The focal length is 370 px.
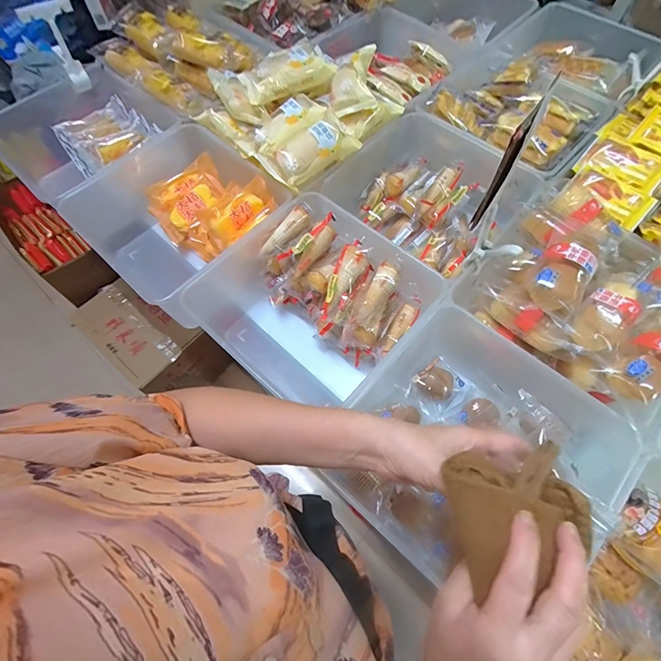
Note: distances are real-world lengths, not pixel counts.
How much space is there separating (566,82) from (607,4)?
1.71 m

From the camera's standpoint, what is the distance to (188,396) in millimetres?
397

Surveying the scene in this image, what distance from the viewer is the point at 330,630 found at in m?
0.27

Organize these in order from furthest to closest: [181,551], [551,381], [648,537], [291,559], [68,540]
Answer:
1. [551,381]
2. [648,537]
3. [291,559]
4. [181,551]
5. [68,540]

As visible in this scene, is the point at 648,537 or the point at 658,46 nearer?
the point at 648,537

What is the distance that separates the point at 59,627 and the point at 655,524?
0.56 meters

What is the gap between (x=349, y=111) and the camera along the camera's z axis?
2.255ft

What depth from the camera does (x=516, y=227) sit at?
0.62 meters

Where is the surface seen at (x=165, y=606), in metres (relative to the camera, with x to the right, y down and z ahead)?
(-0.088, 0.147, 0.200)

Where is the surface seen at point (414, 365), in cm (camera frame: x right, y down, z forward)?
(14.1, 5.8, 62.7)

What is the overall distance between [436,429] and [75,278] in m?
1.29

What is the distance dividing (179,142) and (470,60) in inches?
27.55

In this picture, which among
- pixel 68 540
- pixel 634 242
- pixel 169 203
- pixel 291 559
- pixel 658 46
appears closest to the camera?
pixel 68 540

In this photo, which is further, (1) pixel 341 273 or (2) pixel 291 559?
(1) pixel 341 273

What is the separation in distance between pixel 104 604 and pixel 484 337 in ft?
1.74

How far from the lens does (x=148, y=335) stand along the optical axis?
1212 mm

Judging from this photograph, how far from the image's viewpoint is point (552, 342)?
509 millimetres

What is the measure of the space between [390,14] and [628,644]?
1.30m

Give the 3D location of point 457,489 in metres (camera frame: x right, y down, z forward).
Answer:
(0.089, 0.112, 0.262)

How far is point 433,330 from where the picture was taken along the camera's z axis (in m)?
0.59

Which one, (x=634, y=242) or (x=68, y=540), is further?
(x=634, y=242)

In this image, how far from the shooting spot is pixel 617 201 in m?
0.64

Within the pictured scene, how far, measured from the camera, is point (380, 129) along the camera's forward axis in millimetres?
732
